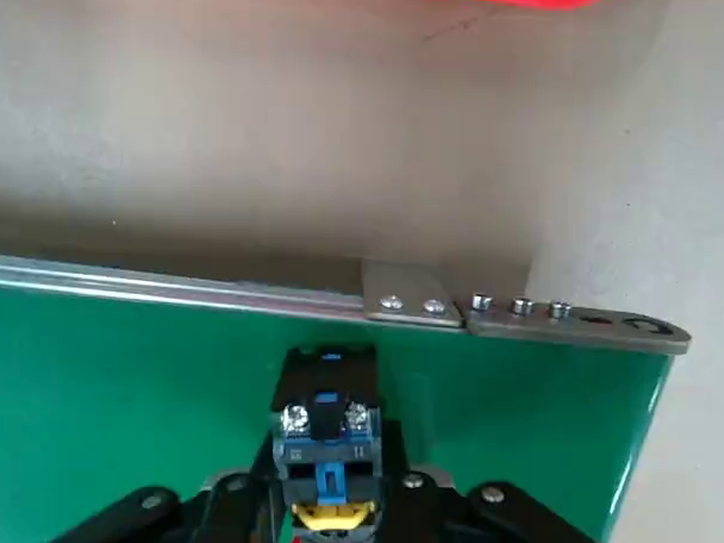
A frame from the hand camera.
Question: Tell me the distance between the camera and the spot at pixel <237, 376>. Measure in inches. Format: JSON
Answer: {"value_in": 6.2}

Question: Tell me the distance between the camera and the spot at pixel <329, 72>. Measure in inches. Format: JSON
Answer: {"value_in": 7.7}

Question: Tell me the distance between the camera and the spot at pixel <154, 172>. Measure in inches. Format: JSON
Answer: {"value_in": 8.1}

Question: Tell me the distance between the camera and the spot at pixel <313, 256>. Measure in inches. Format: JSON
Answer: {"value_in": 8.6}

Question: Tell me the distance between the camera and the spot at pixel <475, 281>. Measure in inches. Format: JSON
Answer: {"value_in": 8.7}

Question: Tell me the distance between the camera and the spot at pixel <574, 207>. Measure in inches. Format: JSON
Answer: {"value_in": 8.3}

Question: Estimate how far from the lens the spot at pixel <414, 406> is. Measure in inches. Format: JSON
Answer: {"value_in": 6.4}

